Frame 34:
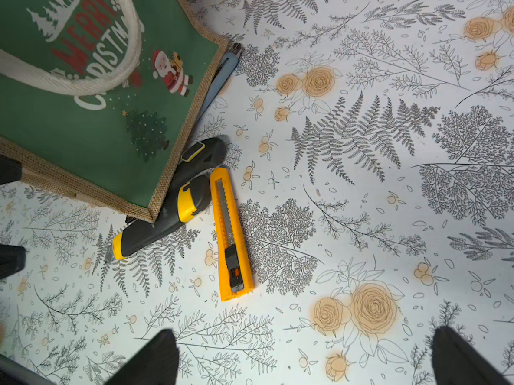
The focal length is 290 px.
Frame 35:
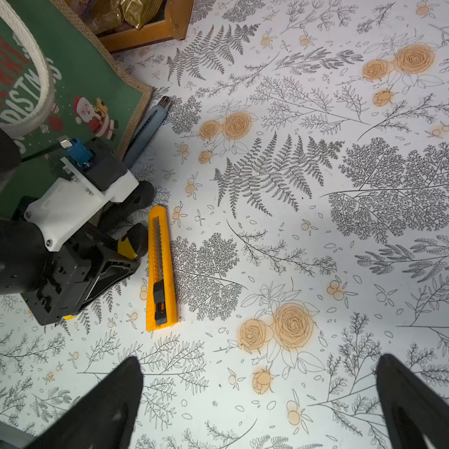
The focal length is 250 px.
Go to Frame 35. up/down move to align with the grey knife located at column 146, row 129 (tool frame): 4.3 centimeters up.
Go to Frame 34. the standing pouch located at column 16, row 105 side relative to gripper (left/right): Left.
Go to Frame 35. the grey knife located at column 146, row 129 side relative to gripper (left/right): Left.
